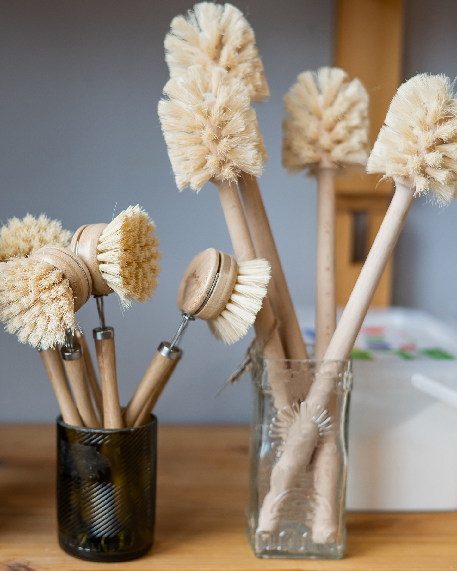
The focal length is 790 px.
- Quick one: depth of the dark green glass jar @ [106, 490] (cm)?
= 53.4
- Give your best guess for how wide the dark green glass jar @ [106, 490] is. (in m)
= 0.066
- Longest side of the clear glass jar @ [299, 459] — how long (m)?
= 0.138
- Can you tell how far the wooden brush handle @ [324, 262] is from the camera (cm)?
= 58.1
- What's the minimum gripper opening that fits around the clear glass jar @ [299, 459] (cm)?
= 6.6
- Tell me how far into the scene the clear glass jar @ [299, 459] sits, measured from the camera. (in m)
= 0.545
